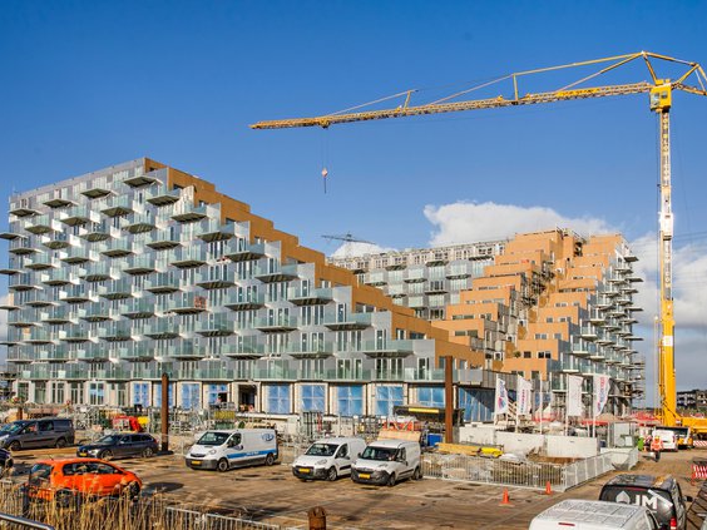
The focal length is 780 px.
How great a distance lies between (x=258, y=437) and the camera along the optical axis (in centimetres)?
4003

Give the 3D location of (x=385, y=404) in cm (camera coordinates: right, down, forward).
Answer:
(316, 1377, 7680)

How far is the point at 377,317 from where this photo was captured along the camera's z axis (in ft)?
254

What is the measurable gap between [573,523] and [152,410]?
59276 millimetres

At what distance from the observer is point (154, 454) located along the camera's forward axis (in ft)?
146

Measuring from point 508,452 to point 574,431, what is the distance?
57.6 feet

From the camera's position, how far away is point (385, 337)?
7643cm

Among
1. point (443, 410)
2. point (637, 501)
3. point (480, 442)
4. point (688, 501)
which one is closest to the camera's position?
point (637, 501)

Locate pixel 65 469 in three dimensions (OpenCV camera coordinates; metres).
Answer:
(-10.00, 7.11, 27.05)

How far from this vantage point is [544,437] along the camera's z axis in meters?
46.7

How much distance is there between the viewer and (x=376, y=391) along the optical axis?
77.6 m

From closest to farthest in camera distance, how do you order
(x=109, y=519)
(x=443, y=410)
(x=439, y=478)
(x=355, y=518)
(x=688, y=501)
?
(x=109, y=519) < (x=355, y=518) < (x=688, y=501) < (x=439, y=478) < (x=443, y=410)

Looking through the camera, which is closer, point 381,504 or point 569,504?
point 569,504

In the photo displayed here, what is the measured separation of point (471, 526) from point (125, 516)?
13656mm

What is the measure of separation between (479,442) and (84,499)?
3696 cm

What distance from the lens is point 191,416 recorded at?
212ft

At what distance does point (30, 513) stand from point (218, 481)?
1803 centimetres

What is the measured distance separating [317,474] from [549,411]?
1941 inches

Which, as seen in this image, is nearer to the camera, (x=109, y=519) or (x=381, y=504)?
(x=109, y=519)

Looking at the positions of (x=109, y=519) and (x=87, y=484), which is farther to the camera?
(x=87, y=484)

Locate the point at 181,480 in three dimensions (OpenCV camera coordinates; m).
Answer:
(-7.61, 9.53, 34.35)

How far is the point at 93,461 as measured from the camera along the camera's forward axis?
27786 mm

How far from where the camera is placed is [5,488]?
18.7 meters
